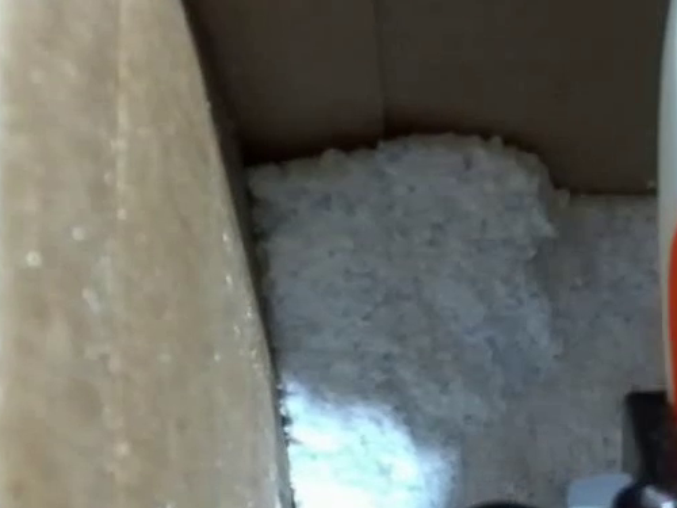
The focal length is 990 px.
Of the point at (542, 260) and the point at (16, 327), the one in front from the camera's view is the point at (16, 327).
Between the point at (581, 385) and the point at (130, 146), the one more in the foreground is the point at (130, 146).
Comparing how far the point at (461, 373) and the point at (247, 123) are from the camera, the farther is the point at (461, 373).
The 3D distance between the point at (461, 373) and the point at (130, 146) comes to 5.3 inches.
The distance from the camera to the point at (339, 348) is 8.8 inches.
distance from the point at (16, 327) to the point at (339, 348) is roughly 5.7 inches
